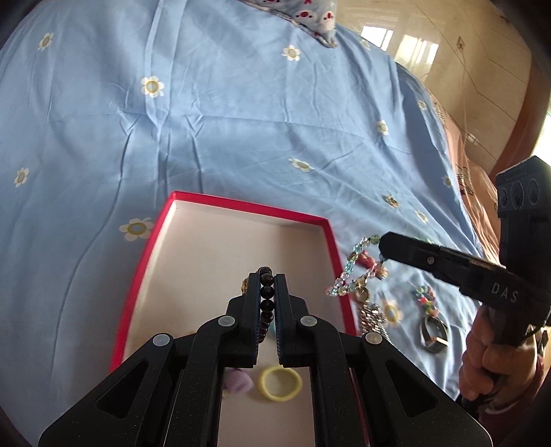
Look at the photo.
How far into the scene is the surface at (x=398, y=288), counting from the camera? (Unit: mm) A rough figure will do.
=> 264 millimetres
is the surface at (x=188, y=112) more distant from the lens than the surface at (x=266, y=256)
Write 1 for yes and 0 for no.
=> 1
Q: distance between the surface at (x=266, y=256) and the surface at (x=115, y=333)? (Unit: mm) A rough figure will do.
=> 186 millimetres
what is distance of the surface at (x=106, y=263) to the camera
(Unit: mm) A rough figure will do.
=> 177 millimetres
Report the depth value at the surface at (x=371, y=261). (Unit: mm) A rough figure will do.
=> 273 millimetres
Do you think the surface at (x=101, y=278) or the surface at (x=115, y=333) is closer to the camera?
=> the surface at (x=115, y=333)
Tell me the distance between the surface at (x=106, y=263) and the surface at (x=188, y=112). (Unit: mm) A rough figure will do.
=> 299 millimetres
